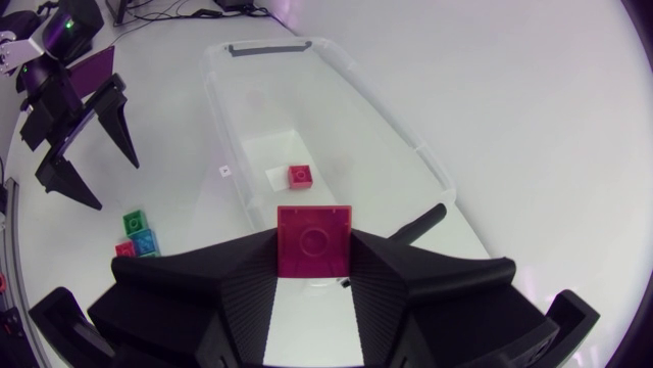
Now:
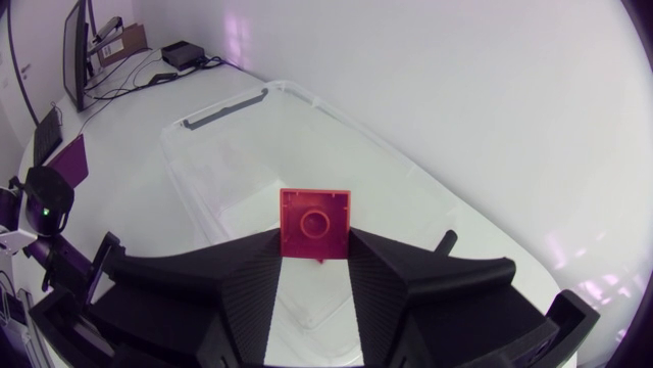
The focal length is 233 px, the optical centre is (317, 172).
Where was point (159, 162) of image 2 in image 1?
[186, 85]
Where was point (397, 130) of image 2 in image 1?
[414, 120]
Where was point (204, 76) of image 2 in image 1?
[248, 22]
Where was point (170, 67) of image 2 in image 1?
[216, 6]
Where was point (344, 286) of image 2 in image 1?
hidden
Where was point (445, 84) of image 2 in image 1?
[470, 92]
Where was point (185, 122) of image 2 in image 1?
[230, 47]
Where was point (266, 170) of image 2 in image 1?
[286, 117]
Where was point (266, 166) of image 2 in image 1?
[287, 113]
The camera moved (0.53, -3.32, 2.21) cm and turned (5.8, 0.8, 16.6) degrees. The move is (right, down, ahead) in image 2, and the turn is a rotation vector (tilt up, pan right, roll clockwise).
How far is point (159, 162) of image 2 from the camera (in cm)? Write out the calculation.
Match in image 1: (186, 85)
Lens distortion: too large to triangulate
Estimated depth ≈ 40.6 cm
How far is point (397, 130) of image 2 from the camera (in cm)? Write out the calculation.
Match in image 1: (414, 120)
Lens distortion: too large to triangulate
Estimated depth ≈ 47.2 cm
